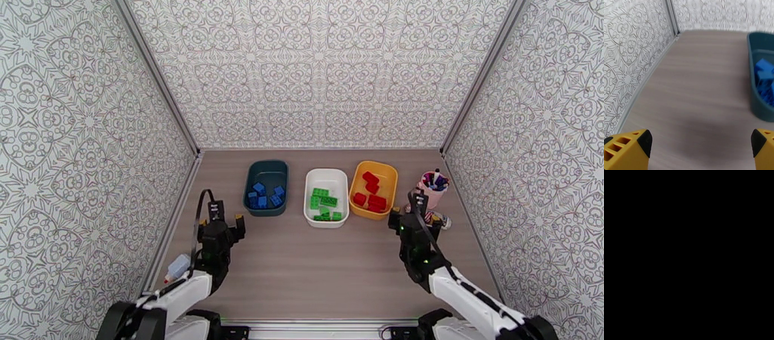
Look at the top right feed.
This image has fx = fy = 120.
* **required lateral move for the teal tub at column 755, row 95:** Right.
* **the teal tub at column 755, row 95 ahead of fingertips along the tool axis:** 7.3 centimetres.
